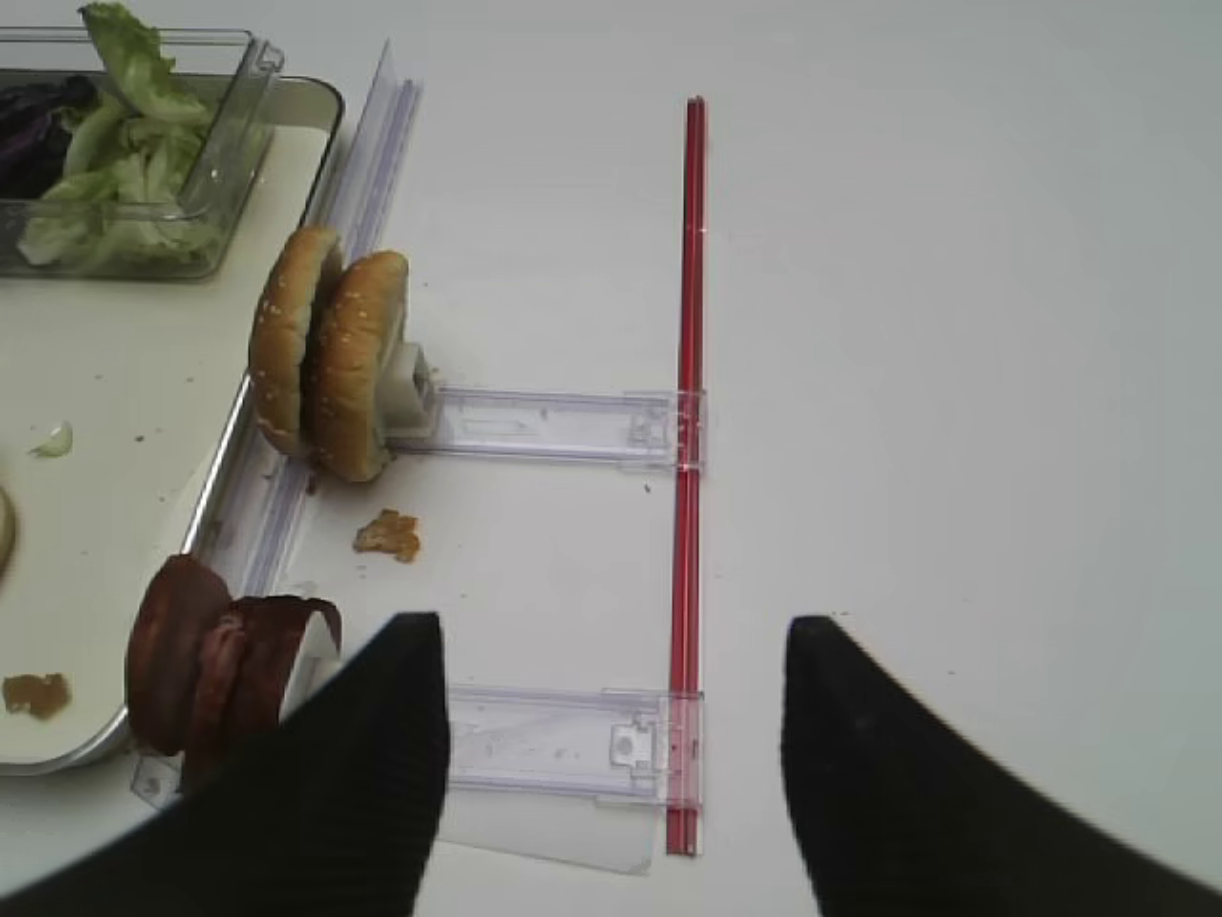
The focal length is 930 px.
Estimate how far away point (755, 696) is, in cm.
33.6
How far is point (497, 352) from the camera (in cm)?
42.6
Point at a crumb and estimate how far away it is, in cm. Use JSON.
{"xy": [392, 533], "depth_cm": 37.3}
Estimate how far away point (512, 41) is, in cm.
56.5
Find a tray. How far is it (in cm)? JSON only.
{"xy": [138, 363], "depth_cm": 42.0}
